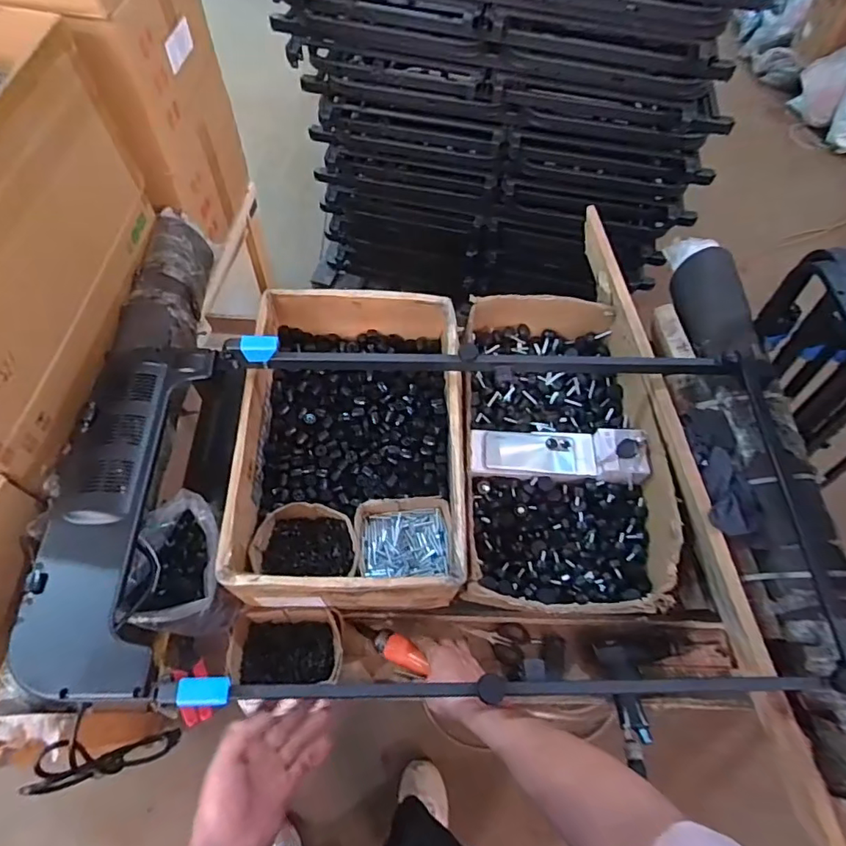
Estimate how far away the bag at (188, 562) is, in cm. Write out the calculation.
Endpoints: (182, 488), (182, 636)
True span ≈ 22.5 cm
Apparent span = 636 − 488 = 148 px
Focal length ≈ 530 px
Distance from the camera = focal length × true span ÷ apparent span = 530 × 22.5 ÷ 148 = 80.6 cm
